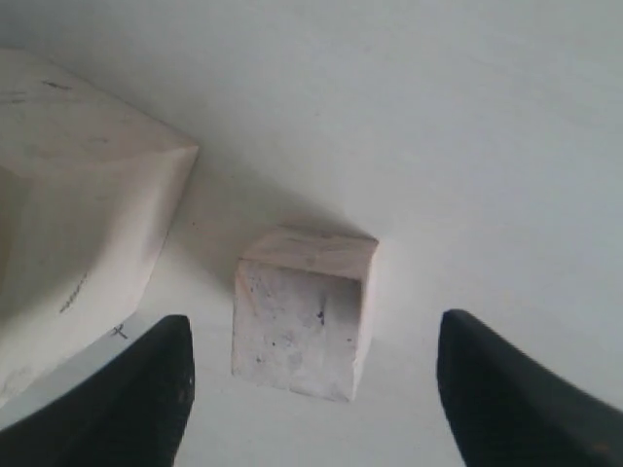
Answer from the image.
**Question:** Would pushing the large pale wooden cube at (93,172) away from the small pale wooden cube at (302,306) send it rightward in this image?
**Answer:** no

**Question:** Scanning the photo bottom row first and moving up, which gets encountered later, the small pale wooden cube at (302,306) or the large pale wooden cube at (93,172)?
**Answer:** the large pale wooden cube

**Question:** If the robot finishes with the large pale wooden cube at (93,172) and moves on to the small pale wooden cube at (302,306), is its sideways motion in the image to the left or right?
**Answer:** right

